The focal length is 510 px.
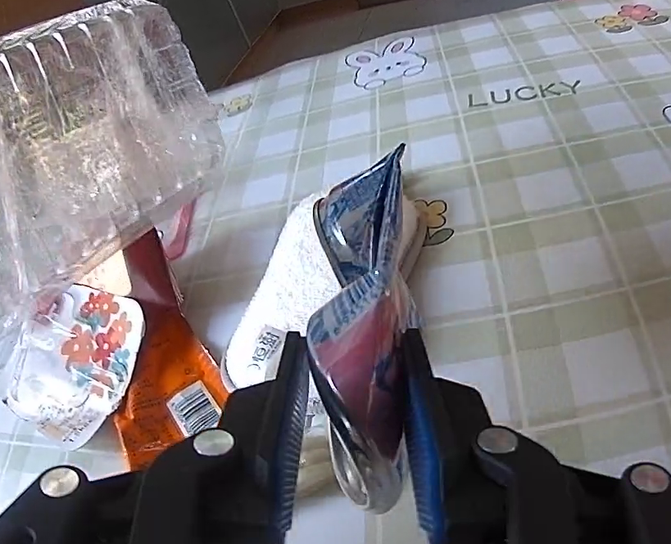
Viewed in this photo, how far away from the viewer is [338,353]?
10.1 cm

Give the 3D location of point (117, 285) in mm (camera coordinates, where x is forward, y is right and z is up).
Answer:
(310, -143, -11)

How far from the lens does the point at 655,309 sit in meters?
0.213

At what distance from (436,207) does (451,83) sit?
154mm

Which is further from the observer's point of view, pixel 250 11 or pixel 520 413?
pixel 250 11

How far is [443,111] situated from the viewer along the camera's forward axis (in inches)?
14.77

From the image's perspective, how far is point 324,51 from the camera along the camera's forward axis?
1675 millimetres

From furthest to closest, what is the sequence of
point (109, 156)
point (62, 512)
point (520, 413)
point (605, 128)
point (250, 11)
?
point (250, 11) > point (605, 128) > point (520, 413) > point (109, 156) > point (62, 512)

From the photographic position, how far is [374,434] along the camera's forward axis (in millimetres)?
102

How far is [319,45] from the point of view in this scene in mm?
1719

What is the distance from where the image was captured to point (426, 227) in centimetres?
30.0

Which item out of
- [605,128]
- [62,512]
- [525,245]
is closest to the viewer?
[62,512]

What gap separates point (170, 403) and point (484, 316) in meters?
0.178

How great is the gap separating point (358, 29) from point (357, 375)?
6.147ft

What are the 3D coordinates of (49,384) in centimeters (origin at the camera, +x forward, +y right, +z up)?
(30.5, -19.8, -8.2)

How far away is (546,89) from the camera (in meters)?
0.352

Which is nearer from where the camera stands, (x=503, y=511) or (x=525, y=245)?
(x=503, y=511)

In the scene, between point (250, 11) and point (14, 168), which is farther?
point (250, 11)

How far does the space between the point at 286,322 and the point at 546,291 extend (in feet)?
0.444

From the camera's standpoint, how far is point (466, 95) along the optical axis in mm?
381

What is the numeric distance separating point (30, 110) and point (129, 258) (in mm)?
156

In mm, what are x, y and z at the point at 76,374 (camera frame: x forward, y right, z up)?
(296, -169, -70)

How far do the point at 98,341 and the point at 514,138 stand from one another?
31.2 cm
